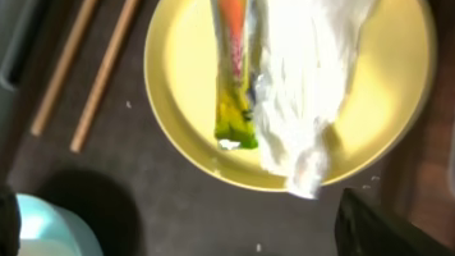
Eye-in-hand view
Prompt: How far must the end effector travel sideways and vertically to aim directly at the light blue bowl at column 50, row 224?
Response: left by 3.3 inches, down by 5.6 inches

Prompt: How far ahead along the tool axis is the light blue bowl at column 50, row 224 from the TCP?
Response: about 5.6 inches

Prompt: How far apart are the jaw tips and the plate at column 390, row 85?
Response: about 8.1 inches

